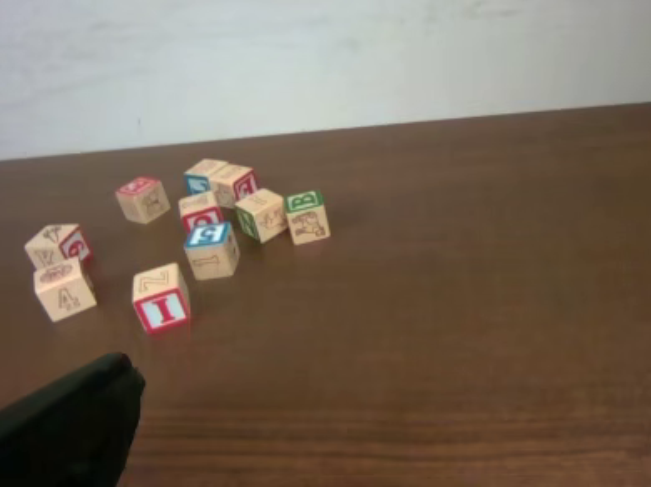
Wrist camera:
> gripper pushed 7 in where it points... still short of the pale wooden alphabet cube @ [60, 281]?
yes
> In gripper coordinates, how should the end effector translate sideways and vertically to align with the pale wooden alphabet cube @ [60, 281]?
Move 23.9 cm left and 14.9 cm down.
